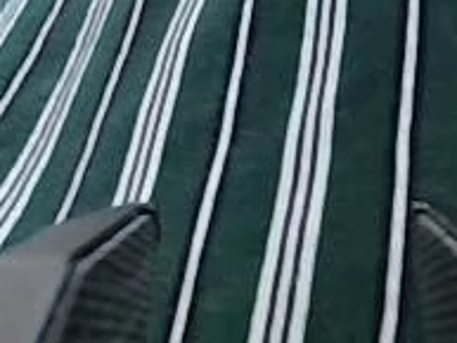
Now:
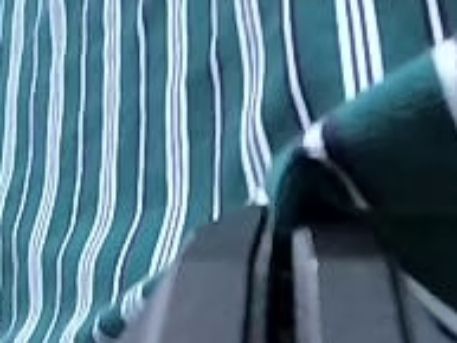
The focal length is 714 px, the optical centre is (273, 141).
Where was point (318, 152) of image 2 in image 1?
moved
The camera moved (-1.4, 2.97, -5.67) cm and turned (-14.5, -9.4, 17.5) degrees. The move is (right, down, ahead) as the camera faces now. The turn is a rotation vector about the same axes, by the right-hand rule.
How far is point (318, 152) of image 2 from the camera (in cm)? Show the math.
Match in image 1: it moved, so can't triangulate
Depth by eye ≈ 9.2 cm
